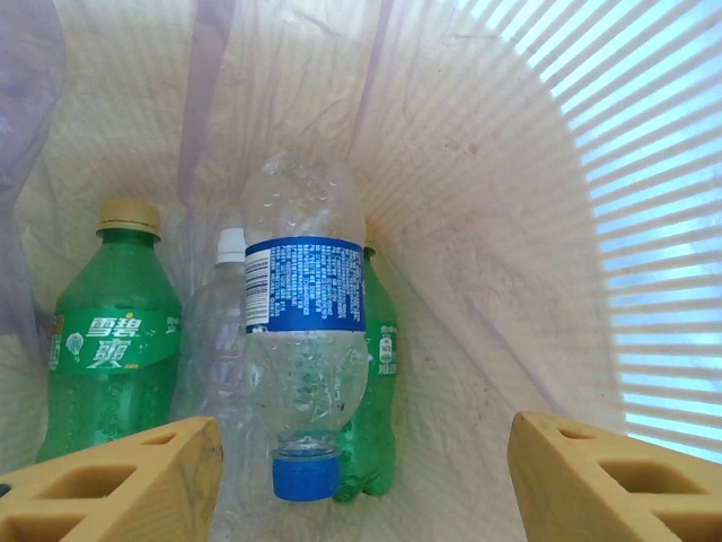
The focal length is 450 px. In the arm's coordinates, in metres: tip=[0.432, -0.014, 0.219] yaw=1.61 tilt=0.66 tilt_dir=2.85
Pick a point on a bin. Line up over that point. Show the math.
Bin: pixel (508, 227)
Going straight down, the gripper lands at: (306, 392)
Offset right in the picture ≈ 0.072 m
Offset up in the picture ≈ 0.064 m
Picture right, in the arm's axes = (cos(yaw), sin(yaw)) = (cos(1.61), sin(1.61)) = (-0.039, 0.999)
Picture up, in the arm's axes = (-sin(yaw), cos(yaw)) = (-0.999, -0.039)
Move = offset right * picture right + offset up * picture up = 0.072 * (-0.039, 0.999) + 0.064 * (-0.999, -0.039) = (-0.067, 0.069) m
Goal = tip + move = (0.432, -0.014) + (-0.067, 0.069) = (0.365, 0.055) m
Distance to move = sqrt((-0.067)^2 + 0.069^2) = 0.096 m
Already lined up (within 0.02 m)? 0.096 >= 0.02, so no
